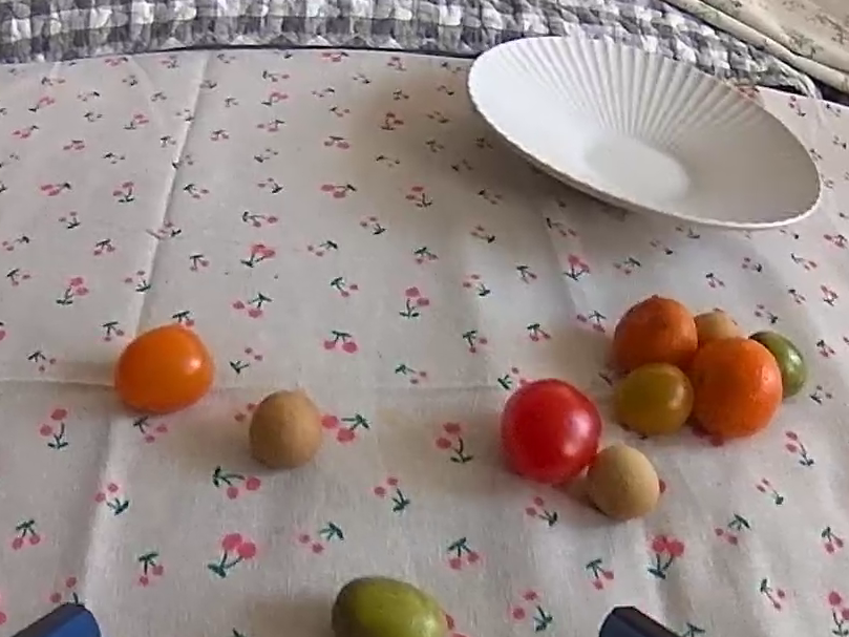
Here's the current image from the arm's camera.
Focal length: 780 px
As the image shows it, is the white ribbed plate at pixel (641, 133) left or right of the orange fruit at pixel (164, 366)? Right.
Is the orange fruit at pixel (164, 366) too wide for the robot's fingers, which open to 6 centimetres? No.
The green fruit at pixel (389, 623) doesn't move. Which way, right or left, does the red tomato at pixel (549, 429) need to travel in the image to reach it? Left.
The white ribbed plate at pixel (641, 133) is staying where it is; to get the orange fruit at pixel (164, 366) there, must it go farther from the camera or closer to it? Farther.
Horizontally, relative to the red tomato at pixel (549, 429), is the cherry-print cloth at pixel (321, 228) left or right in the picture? Left.
